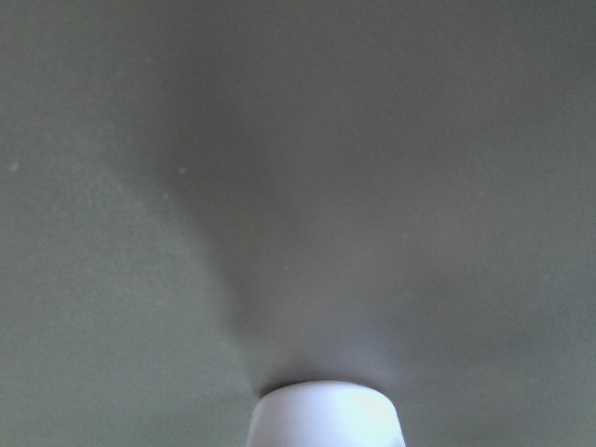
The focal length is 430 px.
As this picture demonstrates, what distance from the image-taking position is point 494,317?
12.8 centimetres

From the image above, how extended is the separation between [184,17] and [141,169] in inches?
1.27

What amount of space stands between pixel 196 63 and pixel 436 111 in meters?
0.04

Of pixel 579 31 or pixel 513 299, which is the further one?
pixel 513 299

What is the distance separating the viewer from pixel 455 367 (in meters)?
0.16

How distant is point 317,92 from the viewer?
0.07 m

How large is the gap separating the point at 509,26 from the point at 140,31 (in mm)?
55

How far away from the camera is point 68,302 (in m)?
0.12

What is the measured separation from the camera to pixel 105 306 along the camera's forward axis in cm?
12.4

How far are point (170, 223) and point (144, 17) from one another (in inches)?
1.81

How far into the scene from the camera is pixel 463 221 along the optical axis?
3.78 inches

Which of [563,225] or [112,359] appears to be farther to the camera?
[112,359]

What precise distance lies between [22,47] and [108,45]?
0.044 feet

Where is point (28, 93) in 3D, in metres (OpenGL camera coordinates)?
(-0.045, 0.022, -0.072)

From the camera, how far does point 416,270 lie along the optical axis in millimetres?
110

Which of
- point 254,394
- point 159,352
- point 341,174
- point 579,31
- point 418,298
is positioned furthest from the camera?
point 254,394

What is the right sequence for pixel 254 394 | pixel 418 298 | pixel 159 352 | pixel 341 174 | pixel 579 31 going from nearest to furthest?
pixel 579 31 → pixel 341 174 → pixel 418 298 → pixel 159 352 → pixel 254 394

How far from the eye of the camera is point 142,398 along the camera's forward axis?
181mm

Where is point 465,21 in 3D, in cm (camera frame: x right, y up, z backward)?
(2.4, 3.0, -6.3)

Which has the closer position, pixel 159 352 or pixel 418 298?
pixel 418 298

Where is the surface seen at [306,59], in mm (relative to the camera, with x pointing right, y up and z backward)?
(1, 26, -68)

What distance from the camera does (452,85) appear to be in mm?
71
